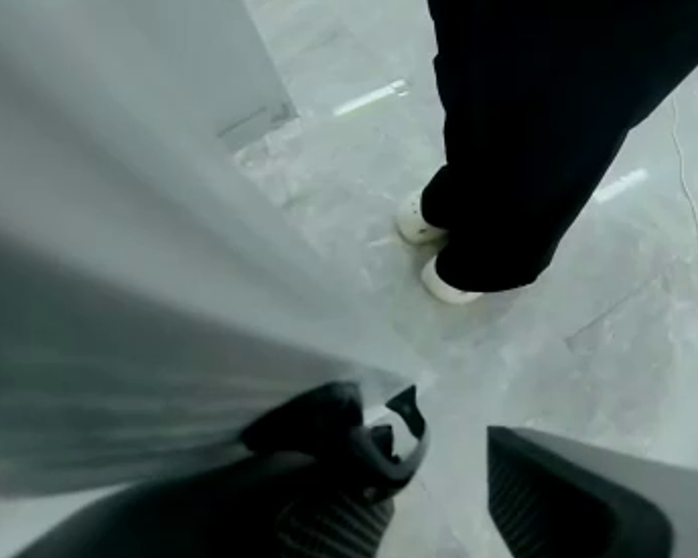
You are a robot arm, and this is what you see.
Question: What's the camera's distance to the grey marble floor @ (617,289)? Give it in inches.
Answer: It's 19.8 in away.

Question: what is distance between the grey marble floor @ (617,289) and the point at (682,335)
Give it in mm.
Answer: It comes to 210 mm.

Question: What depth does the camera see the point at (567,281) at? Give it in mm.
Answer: The depth is 547 mm.

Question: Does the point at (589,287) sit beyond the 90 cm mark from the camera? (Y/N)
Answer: N.

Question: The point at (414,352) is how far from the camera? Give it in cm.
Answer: Looks like 60.8 cm.

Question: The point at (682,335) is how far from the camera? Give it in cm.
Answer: 41.9 cm.

